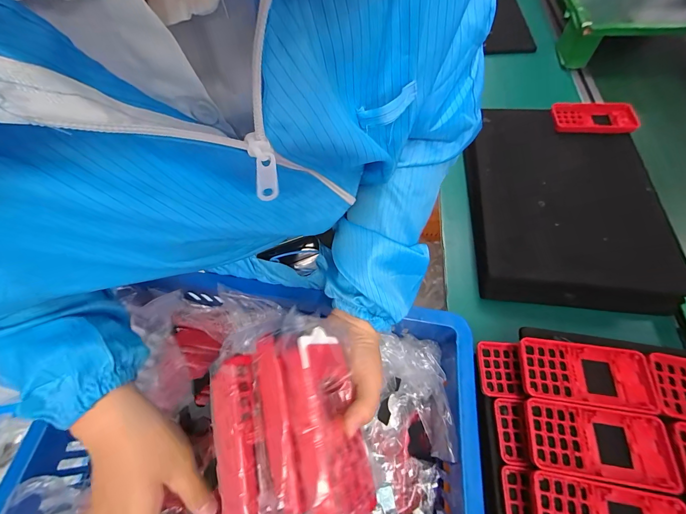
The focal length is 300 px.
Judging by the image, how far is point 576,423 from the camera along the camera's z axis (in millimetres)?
307

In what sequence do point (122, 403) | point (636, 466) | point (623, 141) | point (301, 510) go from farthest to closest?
point (623, 141) → point (636, 466) → point (122, 403) → point (301, 510)

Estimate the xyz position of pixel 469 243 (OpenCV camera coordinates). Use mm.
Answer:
(209, -22, 498)

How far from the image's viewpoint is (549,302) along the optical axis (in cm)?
42.7

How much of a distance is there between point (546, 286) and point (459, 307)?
11.8 centimetres

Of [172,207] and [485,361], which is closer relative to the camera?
[172,207]

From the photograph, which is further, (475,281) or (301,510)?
(475,281)

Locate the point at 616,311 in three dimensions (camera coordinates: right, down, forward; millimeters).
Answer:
(382, 77, 423)

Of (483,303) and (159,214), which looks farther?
(483,303)

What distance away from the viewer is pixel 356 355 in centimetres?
27.1

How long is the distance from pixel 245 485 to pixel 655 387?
1.331 ft

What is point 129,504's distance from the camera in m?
0.231

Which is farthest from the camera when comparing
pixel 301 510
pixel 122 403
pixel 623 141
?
pixel 623 141

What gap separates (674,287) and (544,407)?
256 millimetres

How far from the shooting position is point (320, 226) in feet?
0.860

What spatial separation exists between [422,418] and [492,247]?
0.253 m

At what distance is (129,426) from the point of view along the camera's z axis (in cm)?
24.4

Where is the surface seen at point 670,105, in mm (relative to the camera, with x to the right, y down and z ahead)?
(663, -306, 611)

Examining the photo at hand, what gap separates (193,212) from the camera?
19.0 cm

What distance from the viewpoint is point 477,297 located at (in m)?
0.450

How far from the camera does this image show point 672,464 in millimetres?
281

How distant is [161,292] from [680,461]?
0.604 metres

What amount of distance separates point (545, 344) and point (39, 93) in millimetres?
437
